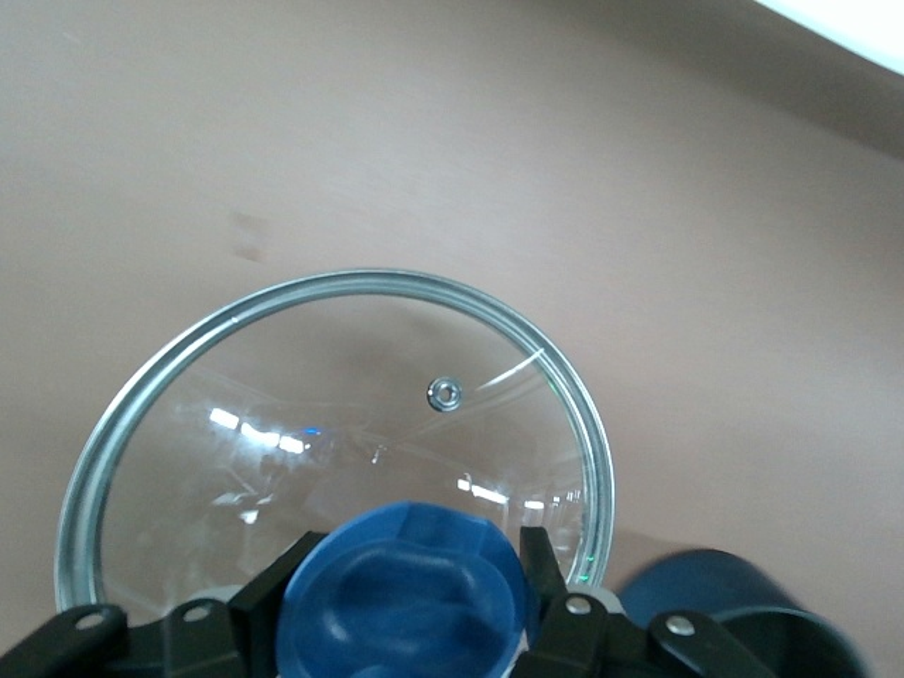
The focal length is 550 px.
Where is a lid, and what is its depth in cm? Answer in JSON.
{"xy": [336, 396], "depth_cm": 37.2}
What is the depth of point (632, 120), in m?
0.376
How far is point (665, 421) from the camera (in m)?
0.412
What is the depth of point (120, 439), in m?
0.163
